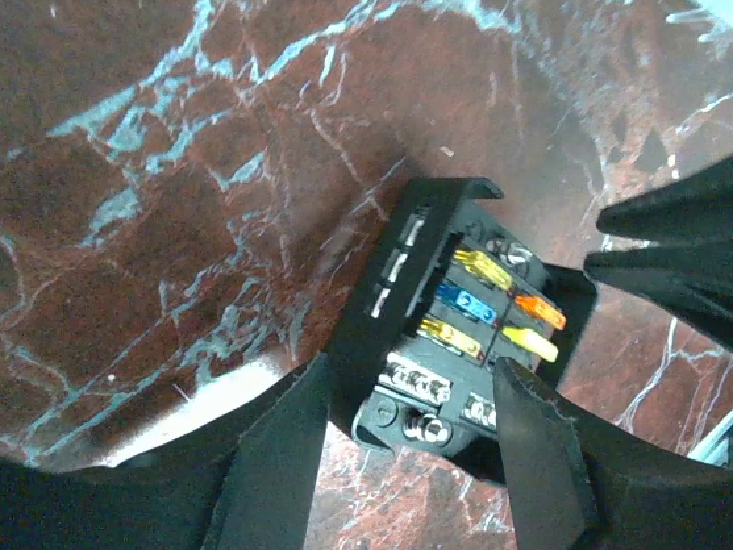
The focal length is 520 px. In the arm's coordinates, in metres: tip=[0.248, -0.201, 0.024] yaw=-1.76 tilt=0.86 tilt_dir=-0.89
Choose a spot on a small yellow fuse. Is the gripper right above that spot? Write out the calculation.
Small yellow fuse: at (440, 330)
Going straight down, the gripper lands at: (386, 359)
Offset right in the picture ~ 0.020 m
Offset up in the picture ~ 0.005 m
Picture right, in the arm's axes = (cos(yaw), sin(yaw)) = (cos(-1.76), sin(-1.76)) = (-0.188, -0.982)
Picture up, in the arm's axes = (-sin(yaw), cos(yaw)) = (0.982, -0.188)
Move = offset right * picture right + offset up * picture up = 0.020 * (-0.188, -0.982) + 0.005 * (0.982, -0.188) = (0.001, -0.021) m
New position = tip + move = (0.248, -0.201) + (0.001, -0.021) = (0.249, -0.222) m
Distance to move = sqrt(0.001**2 + (-0.021)**2) = 0.021 m
Lined up (within 0.02 m)? 0.021 >= 0.02, so no
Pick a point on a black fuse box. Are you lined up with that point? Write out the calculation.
Black fuse box: at (452, 295)
Going straight down, the gripper lands at: (386, 359)
Offset right in the picture ~ 0.027 m
Offset up in the picture ~ 0.015 m
Picture right, in the arm's axes = (cos(yaw), sin(yaw)) = (cos(-1.76), sin(-1.76)) = (-0.188, -0.982)
Picture up, in the arm's axes = (-sin(yaw), cos(yaw)) = (0.982, -0.188)
Move = offset right * picture right + offset up * picture up = 0.027 * (-0.188, -0.982) + 0.015 * (0.982, -0.188) = (0.010, -0.029) m
New position = tip + move = (0.248, -0.201) + (0.010, -0.029) = (0.258, -0.230) m
Distance to move = sqrt(0.010**2 + (-0.029)**2) = 0.031 m
Lined up (within 0.02 m)? 0.031 >= 0.02, so no
